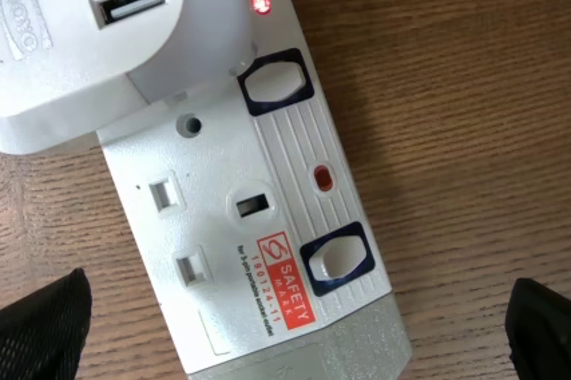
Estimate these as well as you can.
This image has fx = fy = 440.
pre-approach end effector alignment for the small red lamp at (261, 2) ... 1.1 centimeters left, then 5.6 centimeters up.
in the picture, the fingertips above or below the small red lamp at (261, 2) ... Below.
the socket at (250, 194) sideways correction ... 1.4 centimeters left.
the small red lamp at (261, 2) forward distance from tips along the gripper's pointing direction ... 5.2 centimeters.
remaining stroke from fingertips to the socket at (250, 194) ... 3.2 centimeters.
